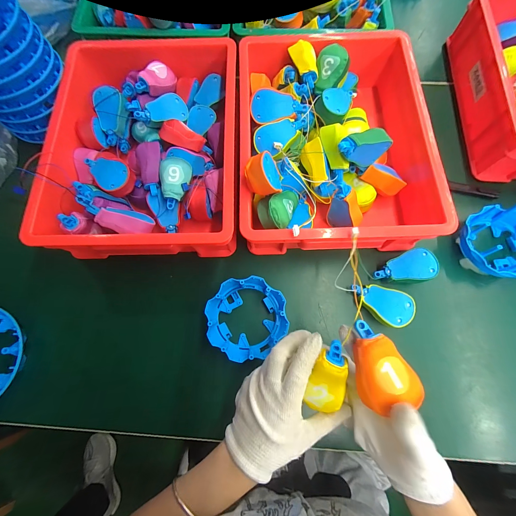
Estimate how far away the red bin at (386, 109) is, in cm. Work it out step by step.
Edge pixels: (348, 32), (348, 249)
Physical size: about 32.3 cm
Size in the image = 249 - 32 = 217 px
Focal length: about 250 px
Distance = focal length * physical size / size in the image = 250 * 32.3 / 217 = 37.2 cm
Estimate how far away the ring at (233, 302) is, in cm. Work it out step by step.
Edge pixels: (251, 275), (251, 360)
Physical size: about 11.5 cm
Size in the image = 360 - 275 = 85 px
Distance = focal length * physical size / size in the image = 250 * 11.5 / 85 = 33.8 cm
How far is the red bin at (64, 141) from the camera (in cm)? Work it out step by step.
Edge pixels: (127, 40), (127, 254)
Physical size: about 32.9 cm
Size in the image = 254 - 40 = 214 px
Distance = focal length * physical size / size in the image = 250 * 32.9 / 214 = 38.4 cm
